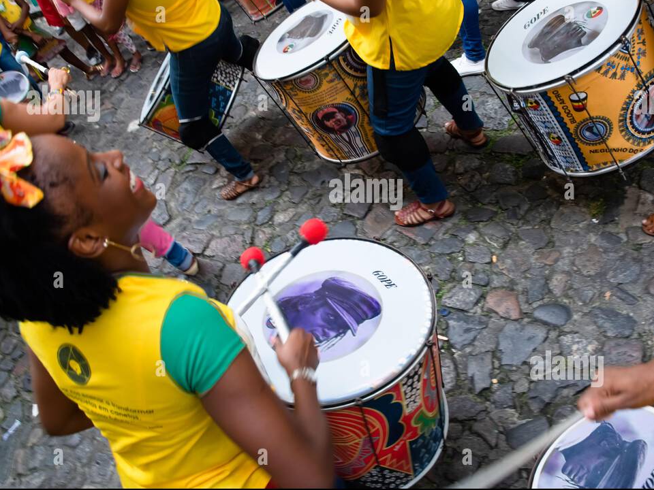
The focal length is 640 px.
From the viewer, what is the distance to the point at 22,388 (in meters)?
3.72

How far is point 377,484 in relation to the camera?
2.36 metres

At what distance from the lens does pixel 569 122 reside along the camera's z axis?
2792mm

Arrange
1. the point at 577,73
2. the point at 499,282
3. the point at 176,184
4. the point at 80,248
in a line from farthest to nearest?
the point at 176,184, the point at 499,282, the point at 577,73, the point at 80,248

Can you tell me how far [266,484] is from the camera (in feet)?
5.61

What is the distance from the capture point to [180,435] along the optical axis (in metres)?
1.64

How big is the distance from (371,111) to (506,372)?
140 centimetres

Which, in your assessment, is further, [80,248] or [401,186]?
[401,186]

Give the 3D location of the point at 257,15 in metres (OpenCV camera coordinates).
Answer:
(-0.54, -1.80, 4.98)

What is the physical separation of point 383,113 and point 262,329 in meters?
1.37

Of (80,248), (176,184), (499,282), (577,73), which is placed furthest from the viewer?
(176,184)

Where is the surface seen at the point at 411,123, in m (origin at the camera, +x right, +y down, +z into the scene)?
(0.42, -0.61, 3.16)

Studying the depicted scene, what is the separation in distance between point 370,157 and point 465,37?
3.73 feet

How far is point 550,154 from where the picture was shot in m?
3.09

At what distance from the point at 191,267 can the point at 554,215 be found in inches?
83.0

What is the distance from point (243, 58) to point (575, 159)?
7.45 feet

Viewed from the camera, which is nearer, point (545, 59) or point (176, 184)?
point (545, 59)

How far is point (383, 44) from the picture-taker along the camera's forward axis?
2.81 m

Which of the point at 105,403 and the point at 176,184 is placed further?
the point at 176,184

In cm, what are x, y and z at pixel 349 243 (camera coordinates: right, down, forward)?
(9, -1, 240)

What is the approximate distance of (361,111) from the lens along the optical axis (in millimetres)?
3559

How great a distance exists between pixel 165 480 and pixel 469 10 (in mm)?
3384

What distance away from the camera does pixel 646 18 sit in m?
2.67
